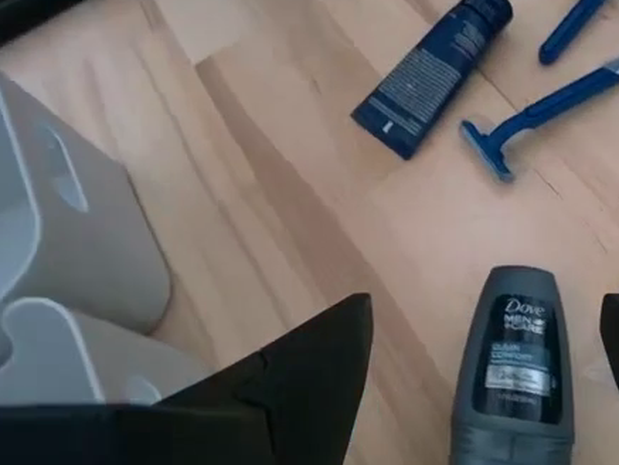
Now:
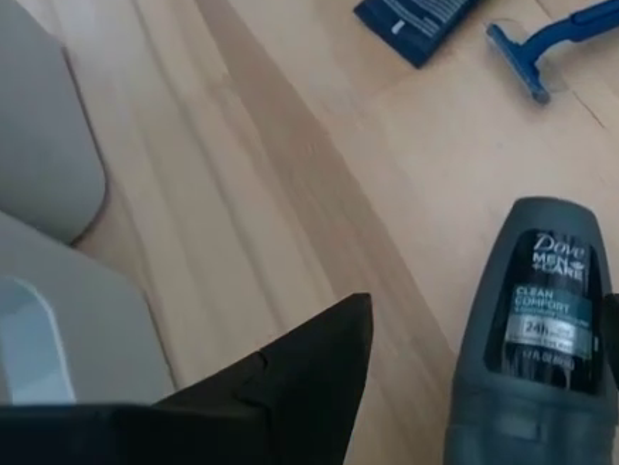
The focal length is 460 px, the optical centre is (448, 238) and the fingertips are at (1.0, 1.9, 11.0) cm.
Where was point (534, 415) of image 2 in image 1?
[509, 442]
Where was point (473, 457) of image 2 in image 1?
out of view
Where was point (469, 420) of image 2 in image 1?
[463, 449]
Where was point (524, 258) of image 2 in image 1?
[498, 319]
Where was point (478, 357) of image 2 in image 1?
[467, 400]
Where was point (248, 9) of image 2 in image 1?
[266, 120]
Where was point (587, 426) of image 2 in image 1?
[550, 447]
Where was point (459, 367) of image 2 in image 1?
[455, 409]
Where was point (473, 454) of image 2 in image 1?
out of view
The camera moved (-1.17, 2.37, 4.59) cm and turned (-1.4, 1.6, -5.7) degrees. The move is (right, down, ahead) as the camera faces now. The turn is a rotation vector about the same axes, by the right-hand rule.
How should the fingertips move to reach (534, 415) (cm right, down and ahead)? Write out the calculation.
In image 1: (509, 442)
Lens distortion: small
With the camera's turn undone = (509, 442) rotated by (1.4, -1.6, 5.7) degrees = (476, 433)
Parallax in x = 476 - 534 = -58 px
Pixels from centre = 476 - 448 = 28 px
Depth = (focal length × move right - pixels from centre × move ahead) / parallax = (460 × (-1.17) - 28 × 4.59) / (-58) = (-538.2 - 128.52) / (-58) = -666.72 / (-58) = 11.5 cm
Right of the camera = (x - centre x) × depth / focal length = (534 - 448) × 11.5 / 460 = 2.1 cm
Down from the camera = (y - centre y) × depth / focal length = (415 - 238) × 11.5 / 460 = 4.4 cm
From the fingertips = (right, down, depth) - fingertips = (2.1, 4.4, 11.5) - (1.0, 1.9, 11.0) = (1.1, 2.5, 0.5) cm
Between the fingers? no
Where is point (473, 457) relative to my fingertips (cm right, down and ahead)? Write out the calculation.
In image 1: out of view, so can't triangulate
Depth by eye ≈ 11.3 cm
Right of the camera = (x - centre x) × depth / focal length = (473 - 448) × 11.3 / 460 = 0.6 cm
Down from the camera = (y - centre y) × depth / focal length = (457 - 238) × 11.3 / 460 = 5.4 cm
From the fingertips = (right, down, depth) - fingertips = (0.6, 5.4, 11.3) - (1.0, 1.9, 11.0) = (-0.4, 3.5, 0.3) cm
Between the fingers? no
